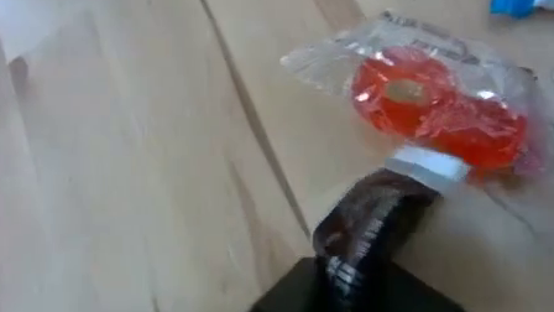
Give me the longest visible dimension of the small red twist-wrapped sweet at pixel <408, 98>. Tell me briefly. The length of the small red twist-wrapped sweet at pixel <408, 98> is about 1.8 inches.
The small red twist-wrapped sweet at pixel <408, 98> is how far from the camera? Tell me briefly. The small red twist-wrapped sweet at pixel <408, 98> is at a depth of 3.9 inches.
